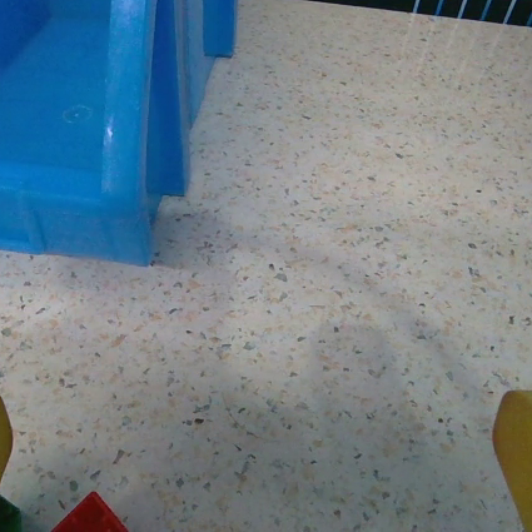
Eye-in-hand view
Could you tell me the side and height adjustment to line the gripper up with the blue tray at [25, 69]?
Move 0.14m to the left and 0.03m up to align with the blue tray at [25, 69].
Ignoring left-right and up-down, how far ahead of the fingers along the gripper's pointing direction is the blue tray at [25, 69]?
Around 0.25m forward.
